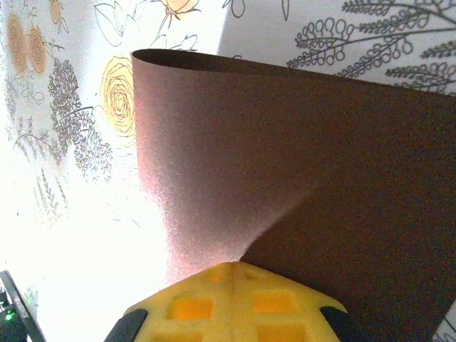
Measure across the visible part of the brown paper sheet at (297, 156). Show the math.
True span: about 5.5 cm
Opposite edges: (277, 272), (312, 72)
Span in the image = sqrt((312 - 277)^2 + (272 - 72)^2) = 203 px
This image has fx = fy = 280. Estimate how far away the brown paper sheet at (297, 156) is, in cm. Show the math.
Distance from the camera = focal length * true span / span in the image = 280 * 5.5 / 203 = 7.6 cm
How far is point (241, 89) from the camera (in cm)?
7.2
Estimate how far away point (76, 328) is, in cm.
23.8
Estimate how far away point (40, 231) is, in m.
0.255
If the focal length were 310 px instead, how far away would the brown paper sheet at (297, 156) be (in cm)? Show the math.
Distance from the camera = focal length * true span / span in the image = 310 * 5.5 / 203 = 8.4 cm
